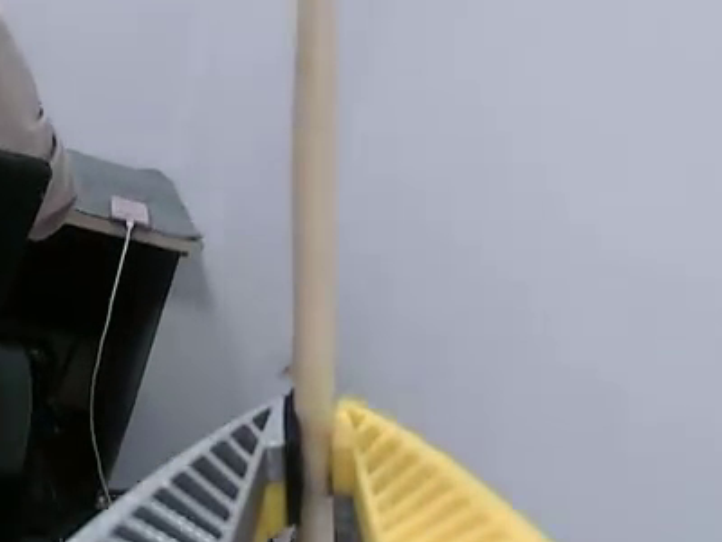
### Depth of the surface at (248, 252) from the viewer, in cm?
The depth is 163.0 cm.

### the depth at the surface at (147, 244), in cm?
152.1 cm, roughly.

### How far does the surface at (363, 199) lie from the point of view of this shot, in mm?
1371 mm or so.

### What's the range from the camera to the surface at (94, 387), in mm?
The depth is 1600 mm.

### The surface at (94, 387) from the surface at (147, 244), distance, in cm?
It comes to 31.2 cm.

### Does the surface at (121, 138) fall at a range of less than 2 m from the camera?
yes

